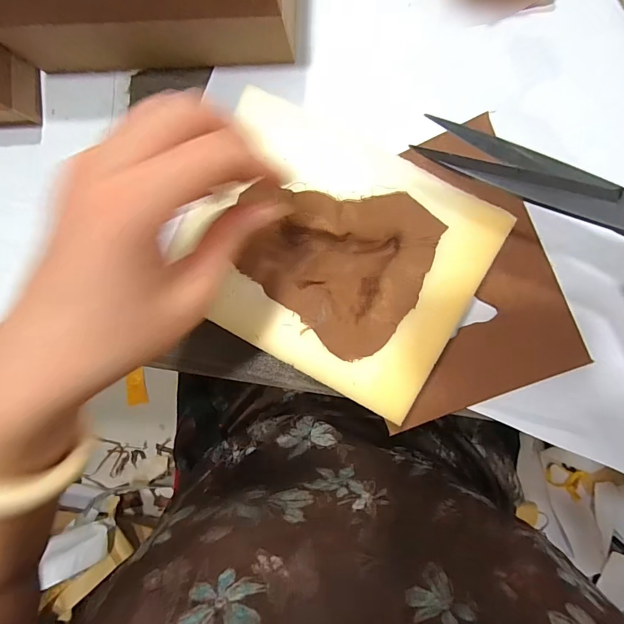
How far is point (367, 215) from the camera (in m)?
0.244
